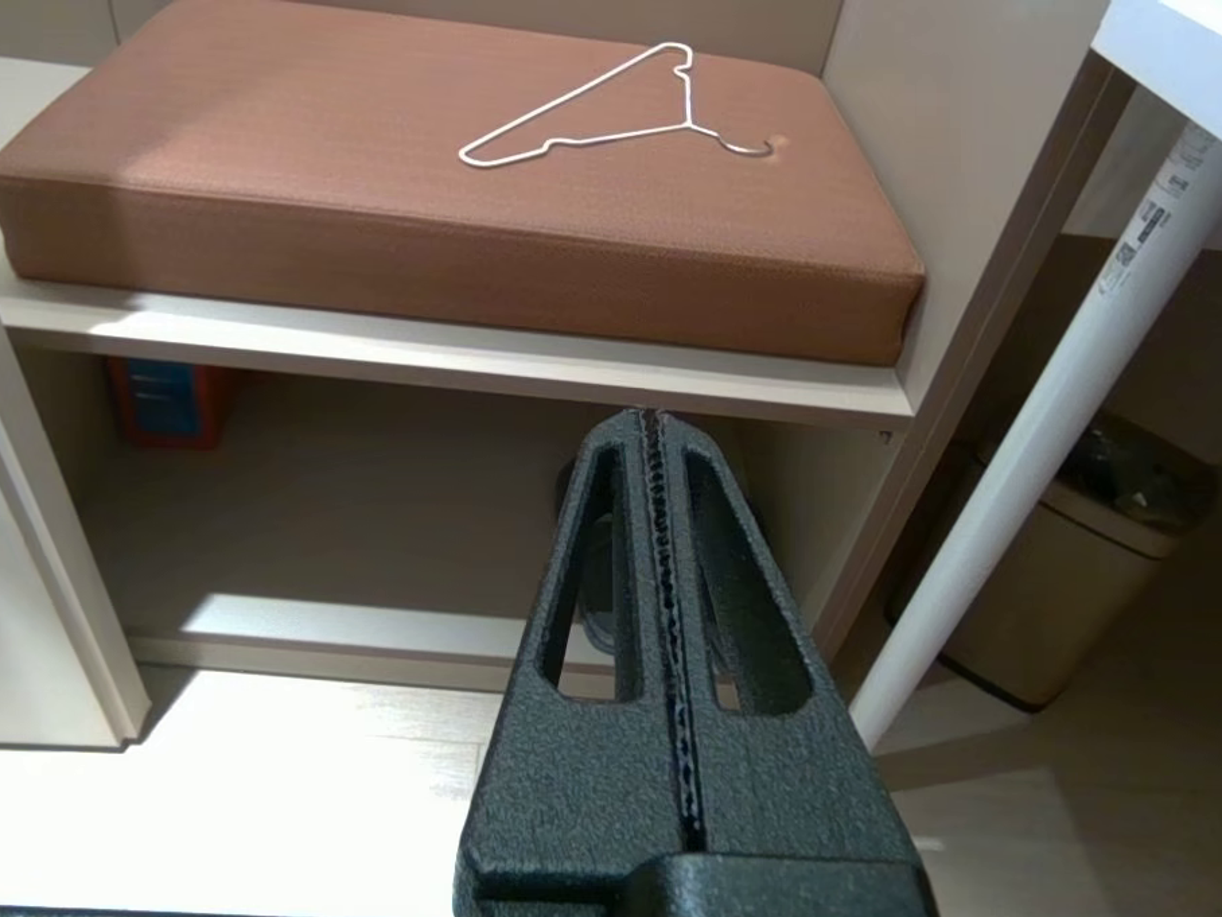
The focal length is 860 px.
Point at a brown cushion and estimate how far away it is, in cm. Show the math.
Location: (238, 170)
Edge pixels: (27, 126), (894, 215)
Size in pixels = √((894 - 27)² + (215 - 126)²) = 872 px
True size ≈ 65.8 cm
Depth = focal length × true size / size in pixels = 860 × 65.8 / 872 = 64.9 cm
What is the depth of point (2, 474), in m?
0.587
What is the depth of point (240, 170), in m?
0.613
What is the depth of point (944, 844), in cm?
83.9
